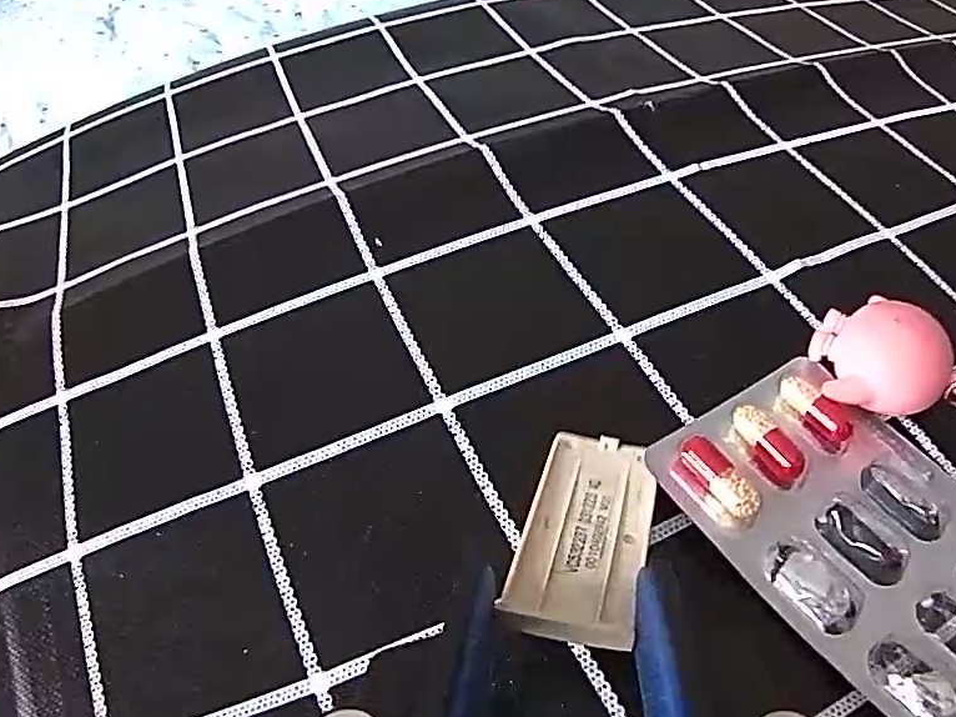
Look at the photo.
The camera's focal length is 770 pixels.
If a slot were just wide enough for the blister pack to pass through, could the beige strip pass through it too?
yes

When packing a bag, which of the beige strip or the blister pack is the bulkier item to fit in?
the blister pack

Name the side of the blister pack where the beige strip isn't, left or right.
right

Which vertical edge of the picture, left or right, is nearest to the blister pack?
right

